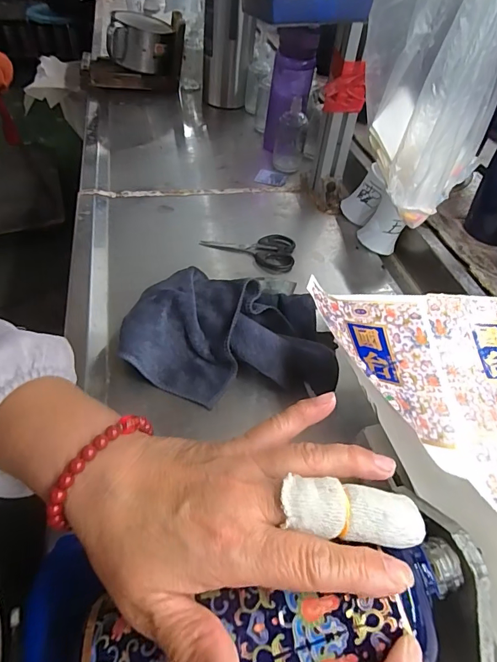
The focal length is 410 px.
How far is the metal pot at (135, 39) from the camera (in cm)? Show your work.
Endpoints: (106, 40), (173, 40)
Physical span ≈ 15.3 cm
Apparent span = 173 - 106 = 67 px
Depth = focal length × physical span / apparent span = 410 × 15.3 / 67 = 93.6 cm
